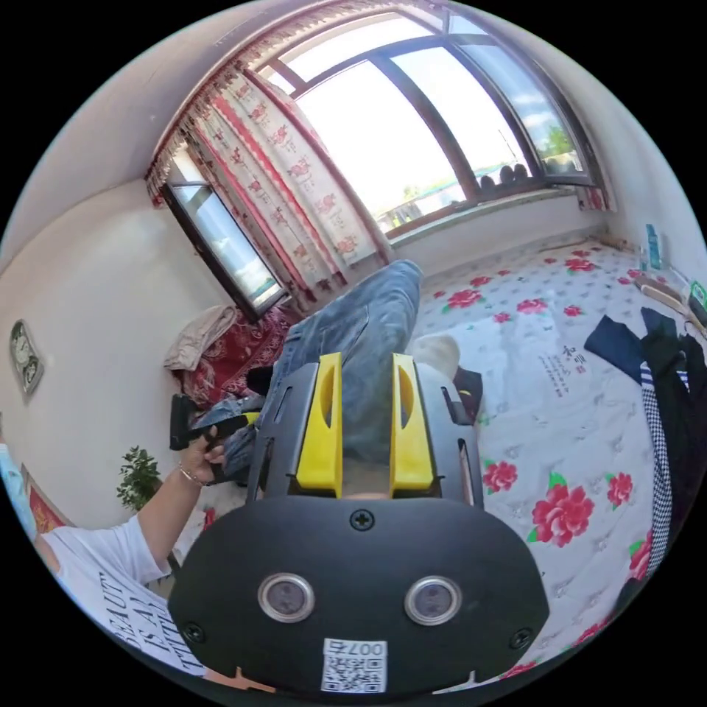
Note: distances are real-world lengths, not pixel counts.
what is distance between point 473,411 and point 450,347
No need to be exact.
Answer:
roughly 20 cm
Find out if point 456,240 is farther than 86 cm from the camera
Answer:
yes
For this image, determine the depth of point 473,411. No need to be exact.
Answer:
roughly 48 cm
